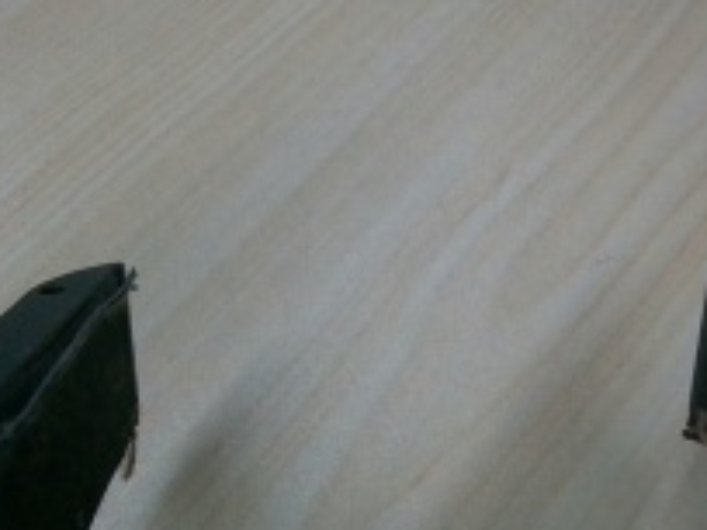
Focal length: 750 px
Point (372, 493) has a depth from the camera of 0.112 m.
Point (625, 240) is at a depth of 0.130 m.
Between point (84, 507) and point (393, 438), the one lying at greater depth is point (393, 438).
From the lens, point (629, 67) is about 0.149 m away.
